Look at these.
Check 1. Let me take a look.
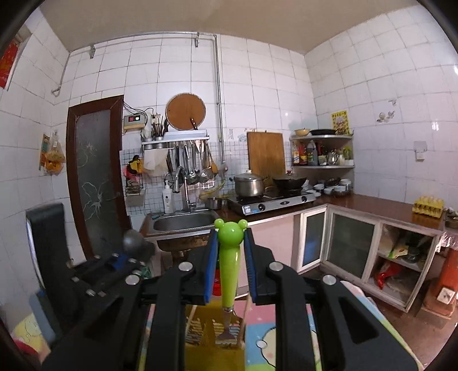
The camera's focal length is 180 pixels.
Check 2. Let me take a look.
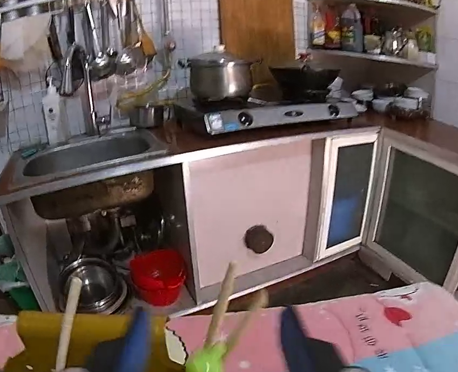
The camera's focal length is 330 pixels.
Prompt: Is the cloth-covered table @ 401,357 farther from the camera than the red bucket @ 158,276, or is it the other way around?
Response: the red bucket

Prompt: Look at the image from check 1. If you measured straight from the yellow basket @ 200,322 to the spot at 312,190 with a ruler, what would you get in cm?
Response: approx. 178 cm

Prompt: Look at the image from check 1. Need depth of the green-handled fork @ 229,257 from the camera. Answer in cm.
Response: approx. 11 cm

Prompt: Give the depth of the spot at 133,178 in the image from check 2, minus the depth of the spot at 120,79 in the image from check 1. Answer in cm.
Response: -17 cm

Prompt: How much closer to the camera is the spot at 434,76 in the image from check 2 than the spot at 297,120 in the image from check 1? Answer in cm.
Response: 36 cm

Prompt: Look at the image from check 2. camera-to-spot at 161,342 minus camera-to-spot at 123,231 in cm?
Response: approx. -125 cm

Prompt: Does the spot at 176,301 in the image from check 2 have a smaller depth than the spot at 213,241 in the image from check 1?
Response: no

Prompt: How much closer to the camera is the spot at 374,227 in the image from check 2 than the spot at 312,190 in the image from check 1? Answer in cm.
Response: 23 cm

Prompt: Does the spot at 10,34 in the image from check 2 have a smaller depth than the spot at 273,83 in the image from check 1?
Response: yes

